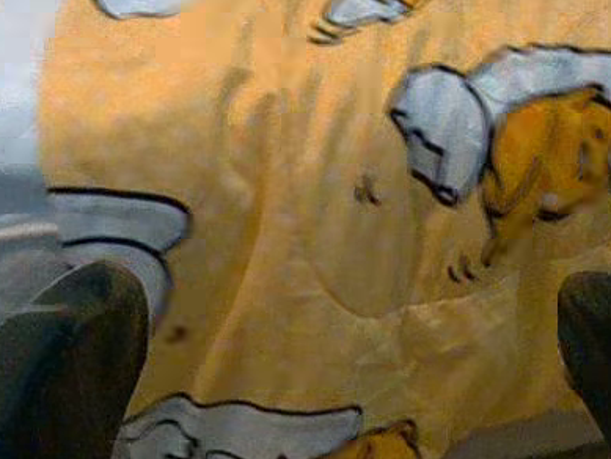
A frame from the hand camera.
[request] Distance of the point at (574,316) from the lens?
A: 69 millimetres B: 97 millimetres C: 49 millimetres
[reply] B: 97 millimetres
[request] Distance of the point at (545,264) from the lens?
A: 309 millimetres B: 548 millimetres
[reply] B: 548 millimetres
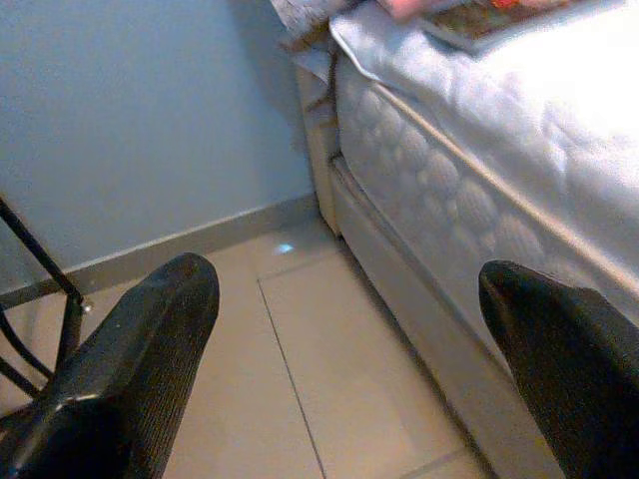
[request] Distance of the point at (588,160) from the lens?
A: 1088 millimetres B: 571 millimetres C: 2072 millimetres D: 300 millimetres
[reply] D: 300 millimetres
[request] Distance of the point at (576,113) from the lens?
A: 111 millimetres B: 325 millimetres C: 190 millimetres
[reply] B: 325 millimetres
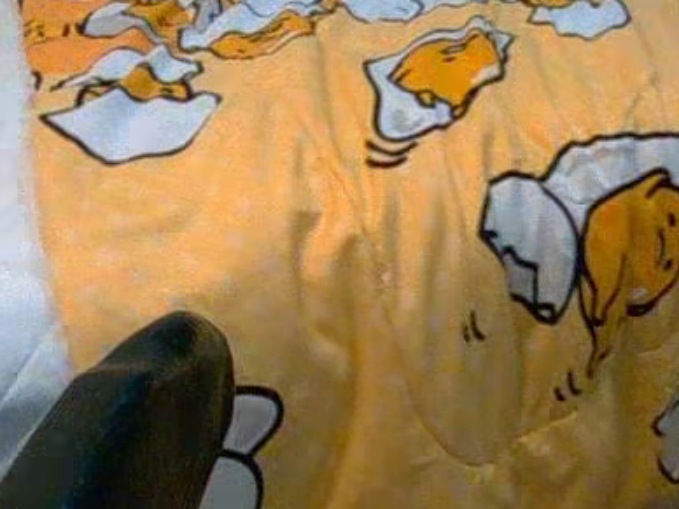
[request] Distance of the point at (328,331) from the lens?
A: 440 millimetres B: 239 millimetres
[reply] A: 440 millimetres
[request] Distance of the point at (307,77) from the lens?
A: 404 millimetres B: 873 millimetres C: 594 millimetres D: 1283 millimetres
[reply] C: 594 millimetres
